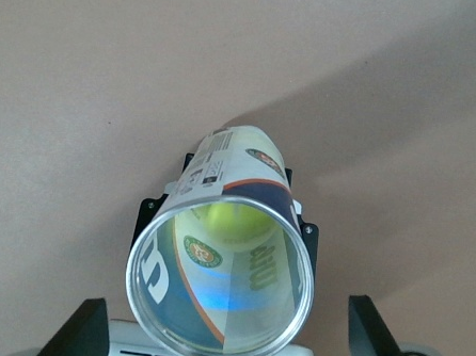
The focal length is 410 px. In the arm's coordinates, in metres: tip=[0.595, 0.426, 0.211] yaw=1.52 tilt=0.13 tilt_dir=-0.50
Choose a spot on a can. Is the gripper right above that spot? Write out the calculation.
Can: pixel (219, 272)
Where the gripper would land: (255, 166)
Offset right in the image ≈ -0.010 m
Offset up in the image ≈ -0.012 m
Image right, in the arm's axes = (cos(yaw), sin(yaw)) = (cos(1.52), sin(1.52)) = (0.051, 0.999)
Image up, in the arm's axes = (-sin(yaw), cos(yaw)) = (-0.999, 0.051)
Move = offset right × image right + offset up × image up = -0.010 × (0.051, 0.999) + (-0.012) × (-0.999, 0.051) = (0.011, -0.011) m
New position = tip + move = (0.595, 0.426) + (0.011, -0.011) = (0.606, 0.415) m
Length of the move = √(0.011² + (-0.011)²) = 0.016 m
Lined up (within 0.02 m)? 0.016 < 0.02, so yes
